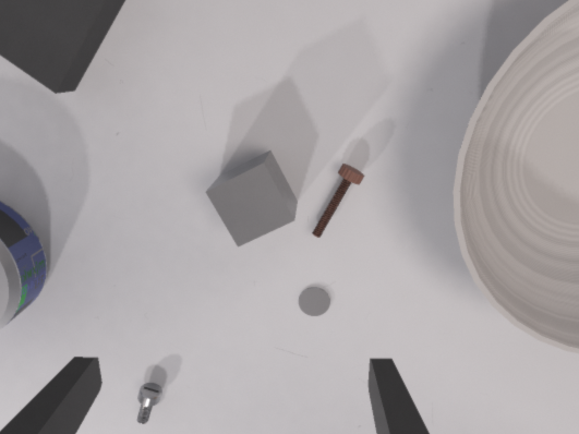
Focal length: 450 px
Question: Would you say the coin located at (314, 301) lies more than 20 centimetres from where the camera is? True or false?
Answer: True.

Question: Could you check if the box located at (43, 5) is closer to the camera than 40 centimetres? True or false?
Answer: True.

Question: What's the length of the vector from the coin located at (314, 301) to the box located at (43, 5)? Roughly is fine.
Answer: Somewhere around 22 centimetres.

